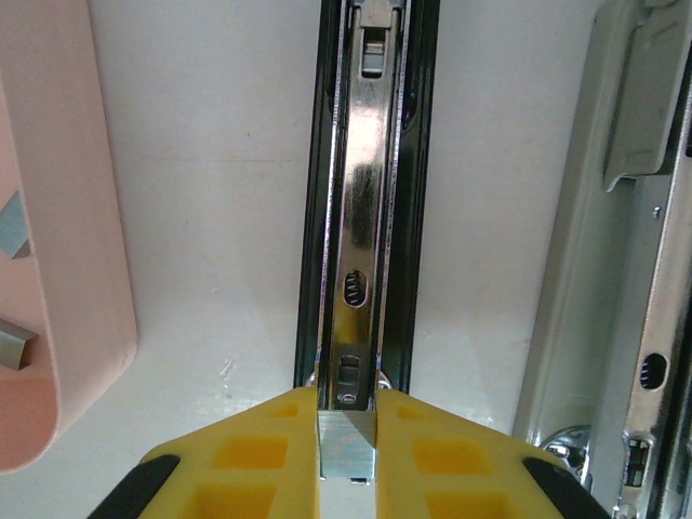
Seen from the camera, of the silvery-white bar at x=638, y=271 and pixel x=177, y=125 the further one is pixel x=177, y=125.
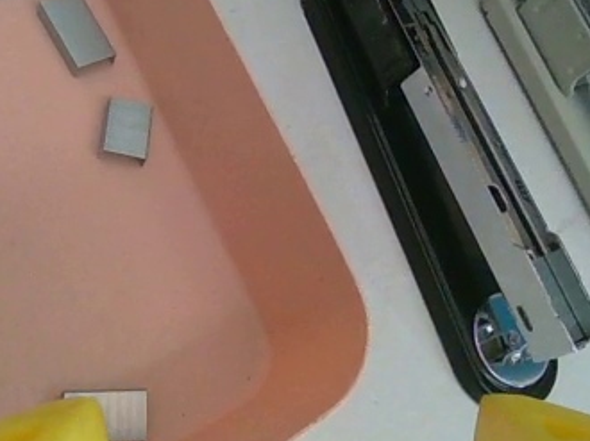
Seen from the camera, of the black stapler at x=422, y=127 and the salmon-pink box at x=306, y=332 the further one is the black stapler.
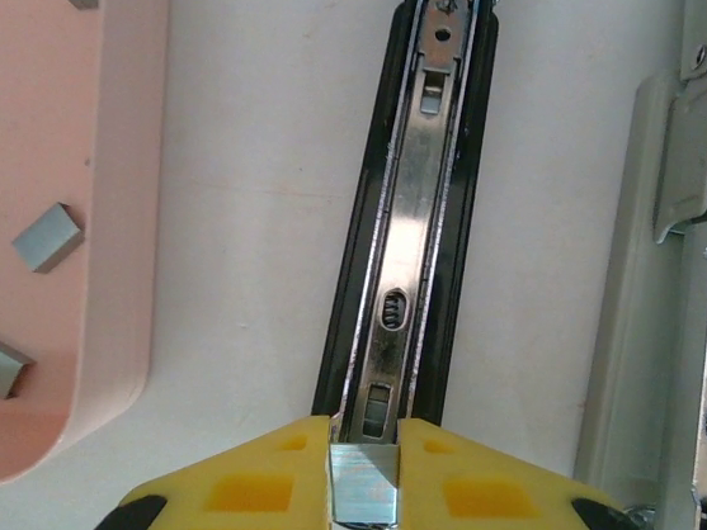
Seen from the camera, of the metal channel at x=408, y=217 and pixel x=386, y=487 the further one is the metal channel at x=408, y=217.
